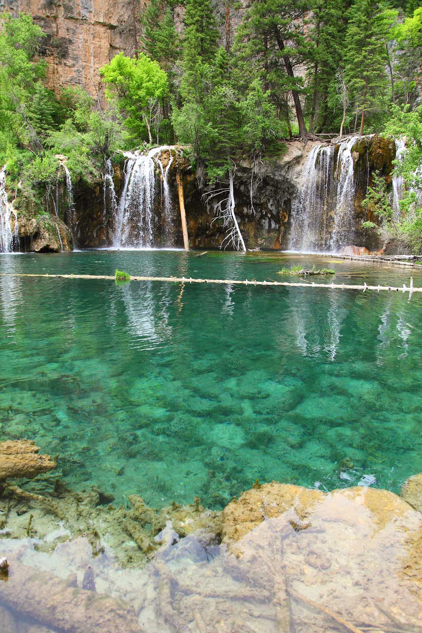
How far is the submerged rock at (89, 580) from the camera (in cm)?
212.7
